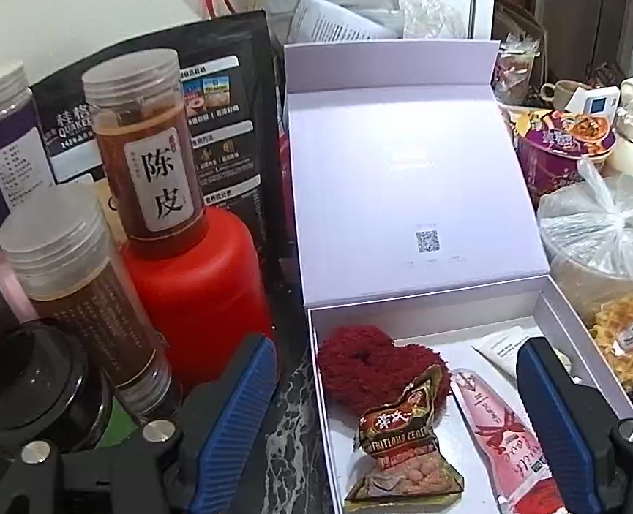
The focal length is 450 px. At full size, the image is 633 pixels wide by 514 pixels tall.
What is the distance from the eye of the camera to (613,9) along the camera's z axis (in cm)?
208.8

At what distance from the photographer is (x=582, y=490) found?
0.061m

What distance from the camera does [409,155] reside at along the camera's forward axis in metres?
0.413

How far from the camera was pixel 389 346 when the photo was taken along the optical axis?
348 millimetres

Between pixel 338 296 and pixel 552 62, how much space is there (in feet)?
11.791

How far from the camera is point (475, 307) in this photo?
386 mm

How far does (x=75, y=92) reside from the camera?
286mm

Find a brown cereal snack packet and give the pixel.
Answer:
[401, 460]

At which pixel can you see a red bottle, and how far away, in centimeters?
(196,285), 27.1 centimeters

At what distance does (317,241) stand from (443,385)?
0.159 metres

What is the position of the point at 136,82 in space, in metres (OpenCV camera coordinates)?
(-0.099, -0.089, 0.213)

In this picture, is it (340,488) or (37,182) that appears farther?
(340,488)

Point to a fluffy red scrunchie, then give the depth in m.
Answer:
[368, 358], 0.343 m

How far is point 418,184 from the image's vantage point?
0.402 m

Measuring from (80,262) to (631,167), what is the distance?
1.878ft

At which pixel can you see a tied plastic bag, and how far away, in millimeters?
(613,234), 342 millimeters

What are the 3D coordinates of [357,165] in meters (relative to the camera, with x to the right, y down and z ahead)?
(0.037, -0.085, 0.411)

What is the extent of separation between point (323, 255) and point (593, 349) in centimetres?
24.0

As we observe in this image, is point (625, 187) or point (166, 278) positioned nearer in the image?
point (166, 278)

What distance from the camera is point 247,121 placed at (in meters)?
0.352
